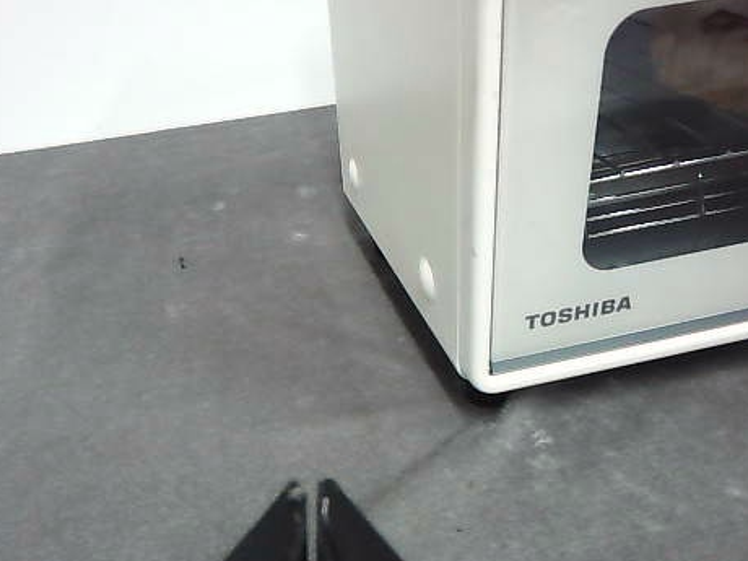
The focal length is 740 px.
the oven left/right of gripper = right
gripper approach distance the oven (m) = 0.122
